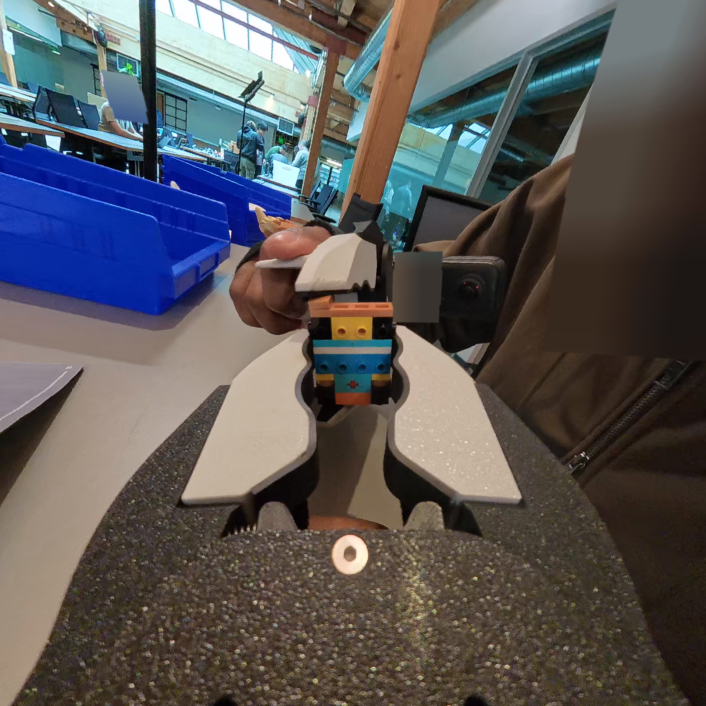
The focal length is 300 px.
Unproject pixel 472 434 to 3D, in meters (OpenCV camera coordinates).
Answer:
(0.031, 0.021, 0.076)

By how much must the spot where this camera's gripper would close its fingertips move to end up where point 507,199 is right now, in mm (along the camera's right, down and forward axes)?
(187, -175, 212)

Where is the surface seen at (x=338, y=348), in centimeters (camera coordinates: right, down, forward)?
(-0.6, -0.2, 11.8)

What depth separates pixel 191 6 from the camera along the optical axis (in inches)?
187.96

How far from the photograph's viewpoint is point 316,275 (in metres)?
0.116

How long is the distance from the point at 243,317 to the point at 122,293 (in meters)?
0.172

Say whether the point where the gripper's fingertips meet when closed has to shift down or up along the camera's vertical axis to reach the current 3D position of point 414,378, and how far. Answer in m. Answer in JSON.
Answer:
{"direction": "down", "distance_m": 0.018}

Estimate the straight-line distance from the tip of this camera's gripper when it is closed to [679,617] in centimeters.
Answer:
24.2

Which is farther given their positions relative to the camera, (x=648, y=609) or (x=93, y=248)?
(x=93, y=248)

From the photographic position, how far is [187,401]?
0.746ft

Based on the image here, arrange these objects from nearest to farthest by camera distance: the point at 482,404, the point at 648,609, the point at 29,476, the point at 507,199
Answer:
the point at 482,404
the point at 29,476
the point at 648,609
the point at 507,199

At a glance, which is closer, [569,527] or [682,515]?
[569,527]

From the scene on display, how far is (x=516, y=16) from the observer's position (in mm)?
2550

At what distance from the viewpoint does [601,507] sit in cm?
21.6

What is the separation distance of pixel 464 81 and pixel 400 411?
448.0cm

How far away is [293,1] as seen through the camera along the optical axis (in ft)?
13.901

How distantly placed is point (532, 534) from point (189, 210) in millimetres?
531

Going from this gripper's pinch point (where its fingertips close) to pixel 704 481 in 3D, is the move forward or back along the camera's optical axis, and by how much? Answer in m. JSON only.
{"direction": "forward", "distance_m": 0.033}

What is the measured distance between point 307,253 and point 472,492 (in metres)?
0.127

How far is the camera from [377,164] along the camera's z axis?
1611 millimetres

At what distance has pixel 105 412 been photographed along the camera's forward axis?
199 mm

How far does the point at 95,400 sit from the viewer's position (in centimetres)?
20.4

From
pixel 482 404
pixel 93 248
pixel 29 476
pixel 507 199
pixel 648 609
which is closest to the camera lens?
pixel 482 404

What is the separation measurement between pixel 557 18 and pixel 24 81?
704.2 centimetres

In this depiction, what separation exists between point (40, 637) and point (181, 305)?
0.304 m

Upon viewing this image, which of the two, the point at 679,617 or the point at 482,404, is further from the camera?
the point at 679,617

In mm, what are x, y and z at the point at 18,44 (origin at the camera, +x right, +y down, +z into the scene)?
(-5073, -4672, 4489)
